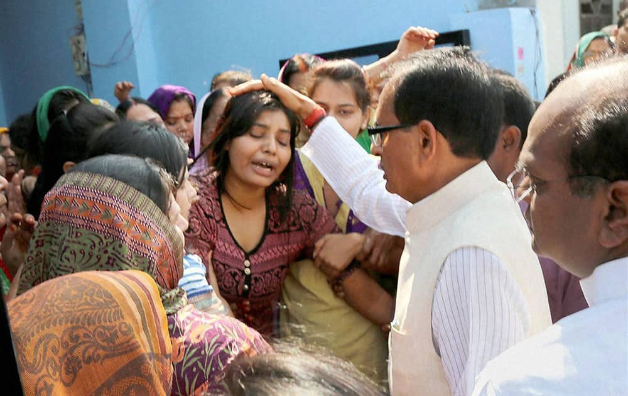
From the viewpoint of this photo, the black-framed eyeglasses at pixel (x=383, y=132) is 158 centimetres away.
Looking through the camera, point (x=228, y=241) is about 194 centimetres away.
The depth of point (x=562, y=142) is 122 centimetres.
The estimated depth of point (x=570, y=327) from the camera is 117 centimetres.
